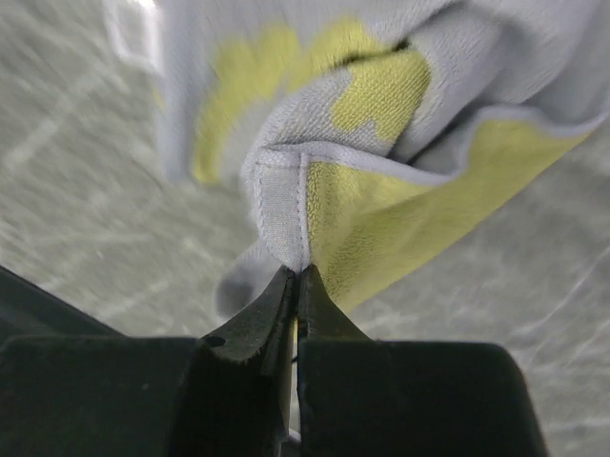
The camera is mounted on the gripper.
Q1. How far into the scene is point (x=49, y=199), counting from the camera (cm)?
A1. 25.9cm

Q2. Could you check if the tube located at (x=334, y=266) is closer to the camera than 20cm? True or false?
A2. This image doesn't seem to have a tube in it.

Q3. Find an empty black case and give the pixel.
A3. I can't tell, because I don't see any empty black case.

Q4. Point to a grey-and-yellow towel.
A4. (x=372, y=106)

